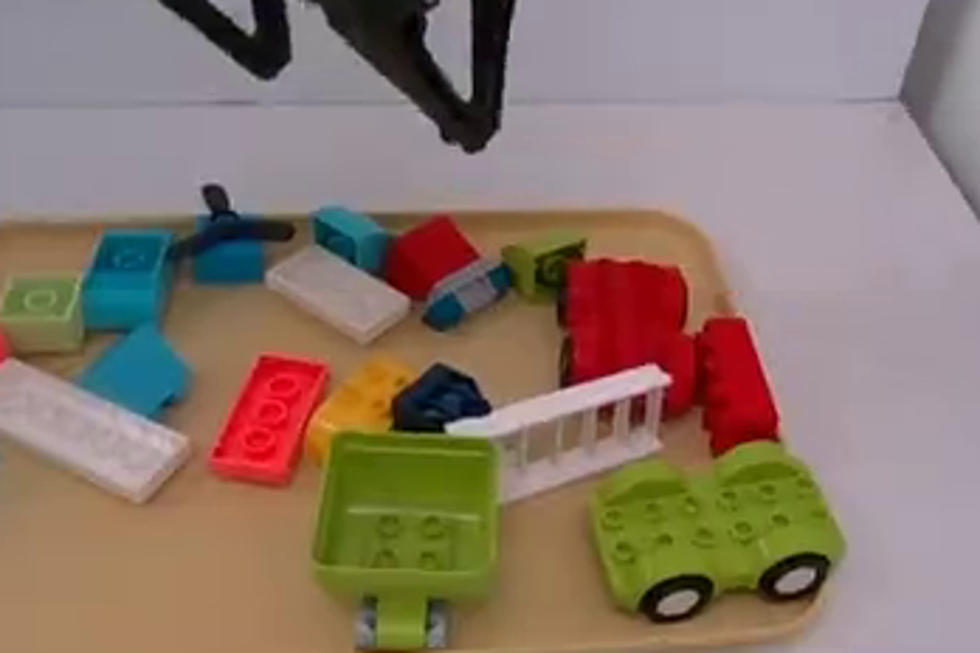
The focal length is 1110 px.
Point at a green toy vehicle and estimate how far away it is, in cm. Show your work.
Location: (747, 522)
Endpoints: (597, 551), (830, 511)
Span in the image = sqrt((830 - 597)^2 + (551 - 511)^2) = 236 px
True span ≈ 9.3 cm
Distance from the camera = focal length * true span / span in the image = 1110 * 9.3 / 236 = 43.7 cm
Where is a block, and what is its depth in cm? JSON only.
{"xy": [316, 280], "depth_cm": 53.0}
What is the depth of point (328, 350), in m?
0.516
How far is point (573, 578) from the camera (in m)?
0.438
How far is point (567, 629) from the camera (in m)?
0.421
